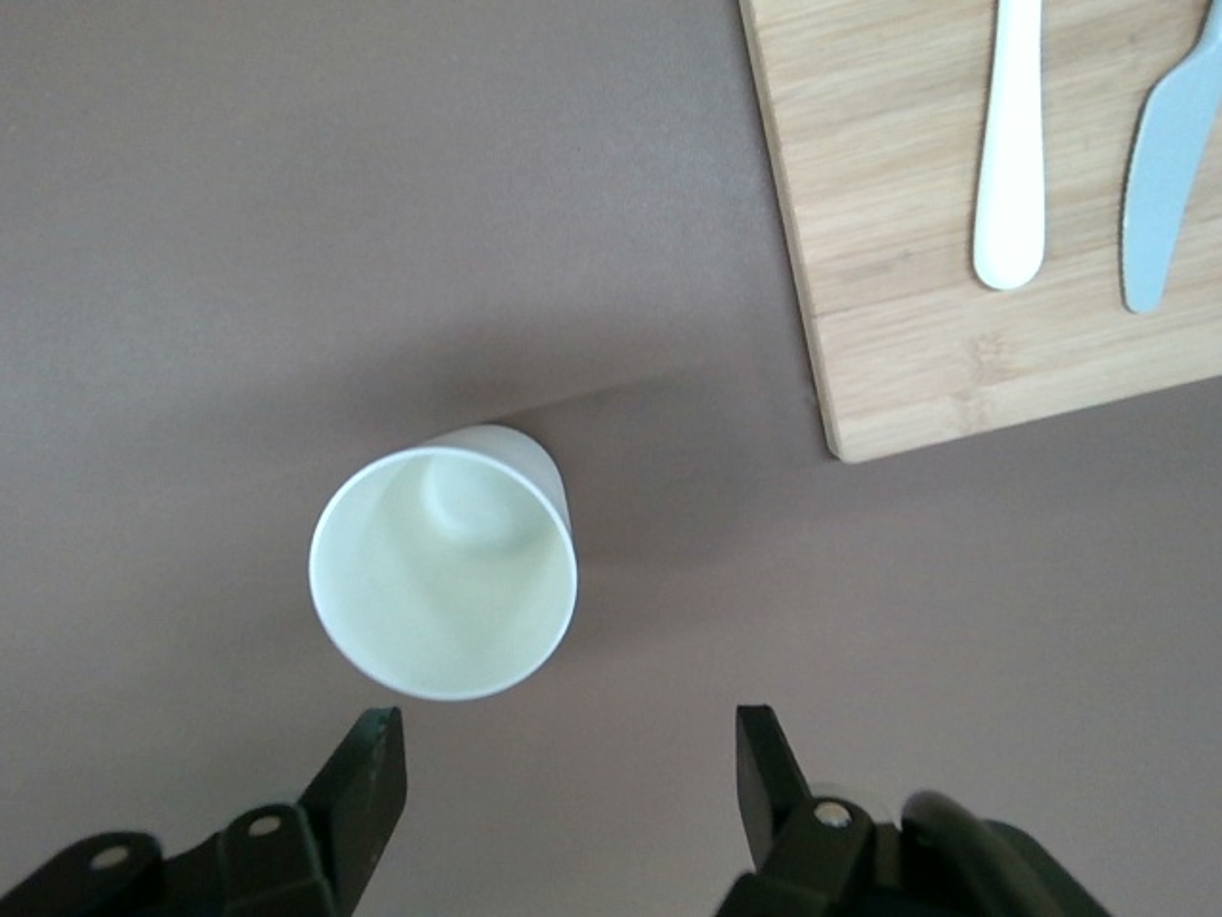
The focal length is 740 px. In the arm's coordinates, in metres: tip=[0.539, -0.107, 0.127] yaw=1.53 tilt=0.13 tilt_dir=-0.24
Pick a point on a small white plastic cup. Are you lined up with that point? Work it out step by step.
Small white plastic cup: at (443, 562)
Where the gripper would land: (592, 534)
Gap right in the picture ~ -0.055 m
Gap up in the picture ~ -0.004 m
Picture right, in the arm's axes = (cos(yaw), sin(yaw)) = (cos(1.53), sin(1.53)) = (0.041, 0.999)
Picture up, in the arm's axes = (-sin(yaw), cos(yaw)) = (-0.999, 0.041)
Move = gap right * picture right + gap up * picture up = -0.055 * (0.041, 0.999) + (-0.004) * (-0.999, 0.041) = (0.002, -0.055) m
New position = tip + move = (0.539, -0.107) + (0.002, -0.055) = (0.541, -0.162) m
Distance to move = sqrt(0.002**2 + (-0.055)**2) = 0.055 m
Lined up (within 0.02 m)? 0.055 >= 0.02, so no
